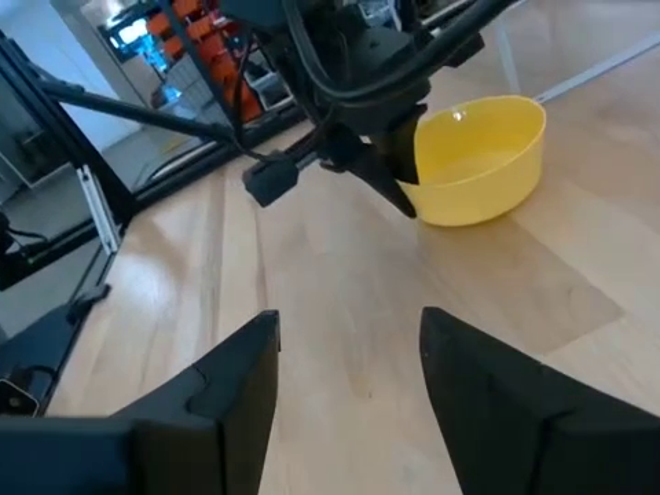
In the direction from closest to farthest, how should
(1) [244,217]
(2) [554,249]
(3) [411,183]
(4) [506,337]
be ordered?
(4) [506,337] < (2) [554,249] < (3) [411,183] < (1) [244,217]

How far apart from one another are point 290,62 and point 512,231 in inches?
7.05

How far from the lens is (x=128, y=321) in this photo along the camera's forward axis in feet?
1.481

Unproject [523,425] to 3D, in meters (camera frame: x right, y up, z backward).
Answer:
(0.028, -0.026, -0.066)

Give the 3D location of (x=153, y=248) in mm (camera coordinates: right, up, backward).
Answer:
(-236, -1, -584)

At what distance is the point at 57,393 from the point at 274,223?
0.265 meters

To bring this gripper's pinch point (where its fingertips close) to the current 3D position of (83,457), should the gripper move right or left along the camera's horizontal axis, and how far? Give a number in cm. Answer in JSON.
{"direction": "left", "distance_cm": 2.4}

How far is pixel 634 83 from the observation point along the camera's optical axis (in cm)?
37.1

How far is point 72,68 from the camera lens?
3670 mm

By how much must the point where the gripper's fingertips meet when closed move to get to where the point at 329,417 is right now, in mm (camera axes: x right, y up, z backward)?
(-4, -76, -141)

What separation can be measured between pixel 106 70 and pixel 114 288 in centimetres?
398.5

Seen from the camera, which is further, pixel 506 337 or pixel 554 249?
pixel 554 249

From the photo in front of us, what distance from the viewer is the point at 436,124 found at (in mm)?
361

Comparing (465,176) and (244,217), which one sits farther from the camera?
(244,217)

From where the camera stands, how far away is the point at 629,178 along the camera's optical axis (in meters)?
0.292

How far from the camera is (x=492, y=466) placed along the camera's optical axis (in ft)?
0.243

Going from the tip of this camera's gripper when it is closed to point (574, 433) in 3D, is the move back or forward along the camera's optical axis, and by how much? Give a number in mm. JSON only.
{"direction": "back", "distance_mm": 54}

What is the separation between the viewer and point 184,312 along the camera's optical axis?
1.353 feet

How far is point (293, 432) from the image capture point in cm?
25.3

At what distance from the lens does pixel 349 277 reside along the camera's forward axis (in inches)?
13.41

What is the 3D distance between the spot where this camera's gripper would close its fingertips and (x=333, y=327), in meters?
0.200

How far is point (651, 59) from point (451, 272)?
10.66 inches

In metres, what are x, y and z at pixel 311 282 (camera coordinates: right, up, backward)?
(-0.015, -0.028, -0.358)

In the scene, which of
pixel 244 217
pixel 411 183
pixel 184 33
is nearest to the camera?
pixel 411 183

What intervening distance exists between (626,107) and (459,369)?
358mm

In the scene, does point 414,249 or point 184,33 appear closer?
point 414,249
